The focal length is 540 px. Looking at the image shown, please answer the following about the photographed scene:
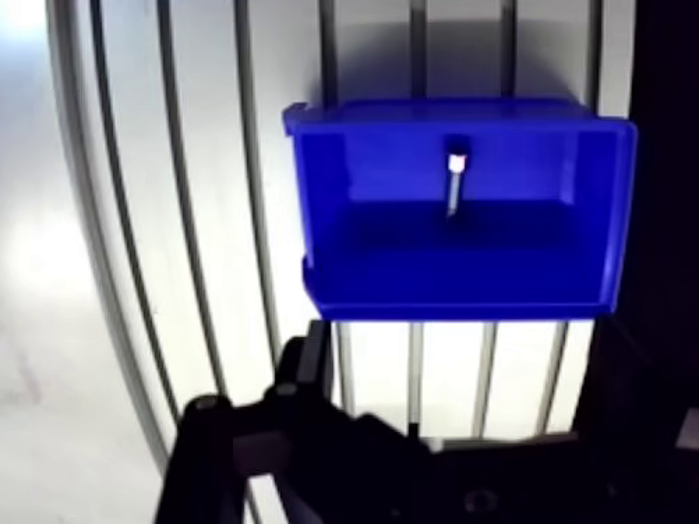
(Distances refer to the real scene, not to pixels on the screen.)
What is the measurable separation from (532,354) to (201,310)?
0.778 ft

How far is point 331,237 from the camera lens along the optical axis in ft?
1.019

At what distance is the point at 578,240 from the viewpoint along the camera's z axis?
0.945ft

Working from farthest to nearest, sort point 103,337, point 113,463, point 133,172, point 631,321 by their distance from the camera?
point 631,321 → point 113,463 → point 103,337 → point 133,172

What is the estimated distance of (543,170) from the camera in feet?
0.967

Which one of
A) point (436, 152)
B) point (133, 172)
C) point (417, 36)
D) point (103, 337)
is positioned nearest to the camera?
point (417, 36)

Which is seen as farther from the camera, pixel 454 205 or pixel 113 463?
pixel 113 463

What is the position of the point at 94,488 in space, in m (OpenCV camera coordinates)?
(-0.275, 0.241, 0.489)

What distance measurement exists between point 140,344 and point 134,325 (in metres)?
0.018

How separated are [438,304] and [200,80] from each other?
19.0cm

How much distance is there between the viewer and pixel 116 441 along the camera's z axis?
443 mm

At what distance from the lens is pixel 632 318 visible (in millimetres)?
1345

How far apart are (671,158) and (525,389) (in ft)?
3.510

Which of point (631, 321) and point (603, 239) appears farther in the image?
point (631, 321)

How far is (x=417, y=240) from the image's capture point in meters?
0.314

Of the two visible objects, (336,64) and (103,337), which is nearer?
(336,64)

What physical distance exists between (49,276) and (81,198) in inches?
3.14

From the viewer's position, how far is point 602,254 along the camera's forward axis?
0.817ft

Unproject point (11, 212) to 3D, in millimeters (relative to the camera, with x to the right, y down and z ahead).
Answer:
(-258, -38, 349)

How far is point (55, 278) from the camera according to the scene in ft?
1.211

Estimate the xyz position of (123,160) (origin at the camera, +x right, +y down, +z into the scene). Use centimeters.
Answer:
(-15.0, -6.7, 32.9)

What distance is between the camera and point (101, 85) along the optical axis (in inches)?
12.22

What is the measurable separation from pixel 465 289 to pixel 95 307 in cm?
27.4
